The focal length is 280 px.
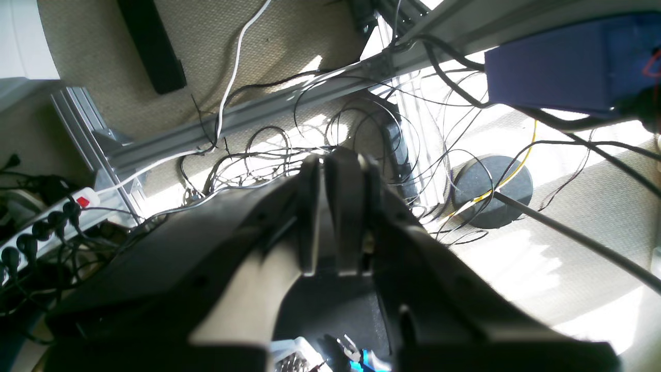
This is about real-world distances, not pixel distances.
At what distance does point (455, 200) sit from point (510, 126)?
247 millimetres

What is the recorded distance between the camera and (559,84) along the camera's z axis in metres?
0.146

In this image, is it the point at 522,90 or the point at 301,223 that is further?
the point at 522,90

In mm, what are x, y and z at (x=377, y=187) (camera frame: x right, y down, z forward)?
(14, 0, 94)

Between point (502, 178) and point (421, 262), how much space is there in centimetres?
86.4

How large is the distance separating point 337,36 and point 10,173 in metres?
0.967

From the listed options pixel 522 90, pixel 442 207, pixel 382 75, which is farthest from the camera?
pixel 442 207

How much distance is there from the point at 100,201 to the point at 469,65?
864 mm

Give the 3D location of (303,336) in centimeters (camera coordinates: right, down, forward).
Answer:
(-4.3, 19.4, 36.7)

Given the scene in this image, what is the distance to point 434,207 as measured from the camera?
2.701ft

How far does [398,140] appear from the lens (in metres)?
0.714

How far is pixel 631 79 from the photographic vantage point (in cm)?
11.5

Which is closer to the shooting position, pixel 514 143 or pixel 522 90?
pixel 522 90

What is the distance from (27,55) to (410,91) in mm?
905

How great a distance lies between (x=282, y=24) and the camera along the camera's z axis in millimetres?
663

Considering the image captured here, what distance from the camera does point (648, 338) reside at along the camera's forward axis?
1.016 m

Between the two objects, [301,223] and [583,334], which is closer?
[301,223]

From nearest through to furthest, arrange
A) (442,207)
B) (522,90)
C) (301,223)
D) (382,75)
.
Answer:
(301,223), (522,90), (382,75), (442,207)

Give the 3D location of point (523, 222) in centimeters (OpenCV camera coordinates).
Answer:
(61.0, 11.0, 90.8)

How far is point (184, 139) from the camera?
2.373ft

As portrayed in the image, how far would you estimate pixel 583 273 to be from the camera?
3.135 ft

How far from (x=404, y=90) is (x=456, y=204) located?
1.235ft

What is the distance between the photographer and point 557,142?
0.788 m
